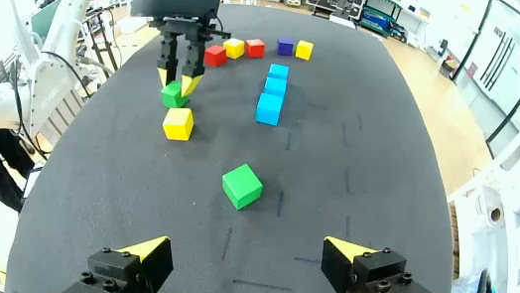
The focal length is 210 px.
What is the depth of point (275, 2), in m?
2.932
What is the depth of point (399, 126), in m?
0.317
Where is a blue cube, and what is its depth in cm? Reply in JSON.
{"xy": [269, 106], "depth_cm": 26.6}
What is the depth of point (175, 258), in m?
0.188
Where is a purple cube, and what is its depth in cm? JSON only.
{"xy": [286, 44], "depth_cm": 37.6}
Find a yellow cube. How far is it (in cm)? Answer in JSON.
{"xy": [179, 121], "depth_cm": 24.1}
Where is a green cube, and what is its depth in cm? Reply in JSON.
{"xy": [242, 186], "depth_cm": 20.4}
